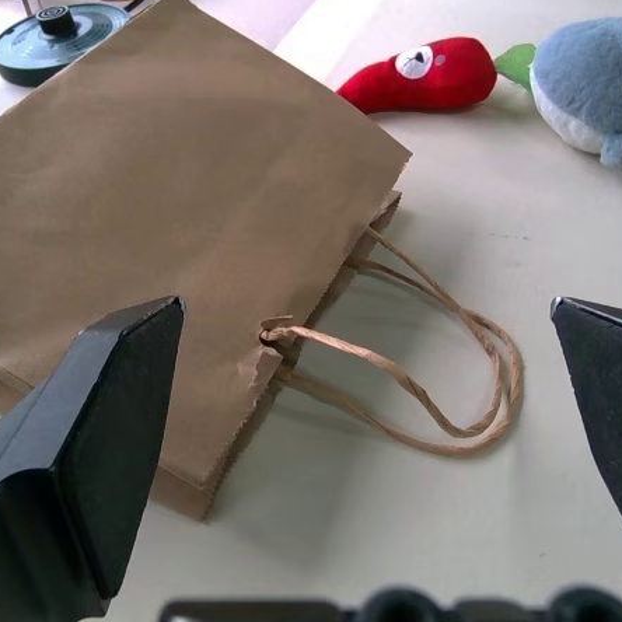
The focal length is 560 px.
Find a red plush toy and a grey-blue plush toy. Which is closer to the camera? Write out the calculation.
Red plush toy: at (448, 74), depth ≈ 34.1 cm
Grey-blue plush toy: at (604, 79), depth ≈ 28.8 cm
Comparison: 28.8 < 34.1
Answer: grey-blue plush toy
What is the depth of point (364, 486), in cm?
21.5
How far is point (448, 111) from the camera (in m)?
0.364
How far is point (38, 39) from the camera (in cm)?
46.4
